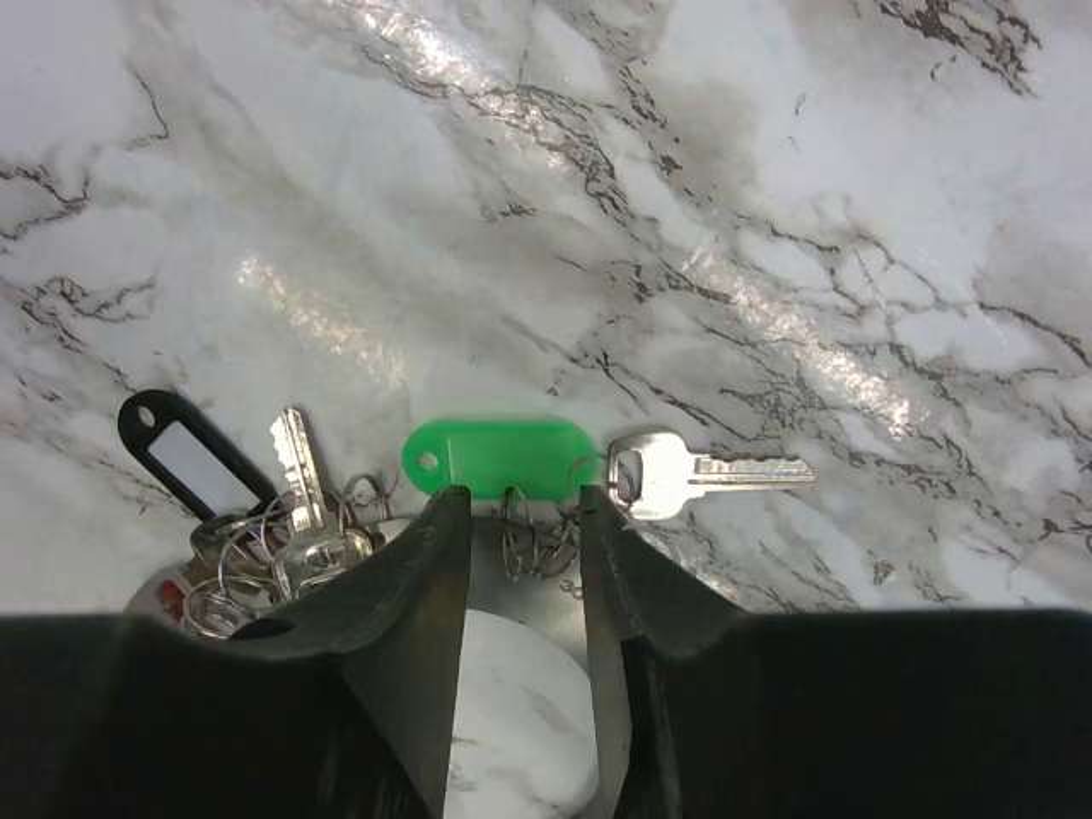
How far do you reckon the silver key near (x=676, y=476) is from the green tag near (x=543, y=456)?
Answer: They're about 35 mm apart.
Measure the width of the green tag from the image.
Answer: Just about 20 mm.
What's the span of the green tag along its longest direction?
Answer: Estimated 49 mm.
